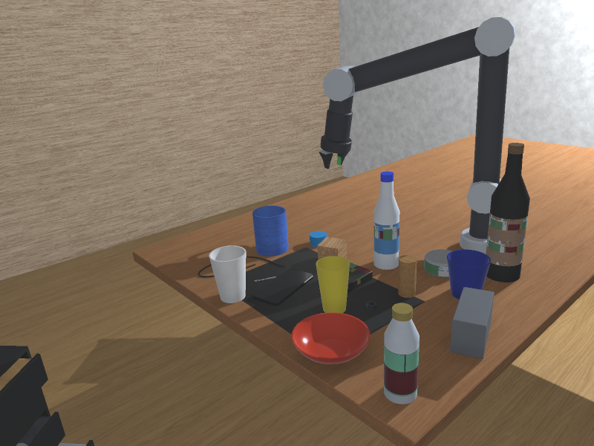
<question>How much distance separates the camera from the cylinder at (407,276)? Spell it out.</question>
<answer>one hundred one centimetres</answer>
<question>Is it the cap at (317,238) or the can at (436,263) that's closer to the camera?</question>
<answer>the can</answer>
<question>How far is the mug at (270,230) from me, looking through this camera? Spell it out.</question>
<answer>one hundred twenty-three centimetres</answer>
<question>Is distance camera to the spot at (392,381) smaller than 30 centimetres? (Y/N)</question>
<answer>N</answer>
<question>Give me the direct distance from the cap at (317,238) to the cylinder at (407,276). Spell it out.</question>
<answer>thirty-three centimetres</answer>
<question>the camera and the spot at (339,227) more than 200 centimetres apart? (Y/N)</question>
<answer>N</answer>
